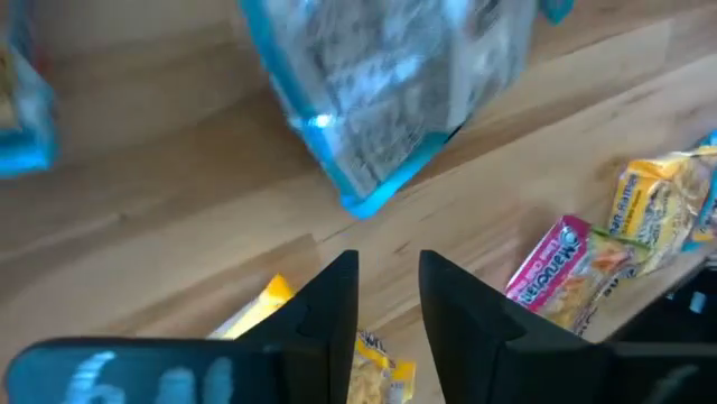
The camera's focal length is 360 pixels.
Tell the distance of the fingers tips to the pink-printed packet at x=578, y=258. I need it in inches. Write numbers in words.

Nine inches

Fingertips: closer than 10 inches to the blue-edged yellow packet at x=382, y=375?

Yes

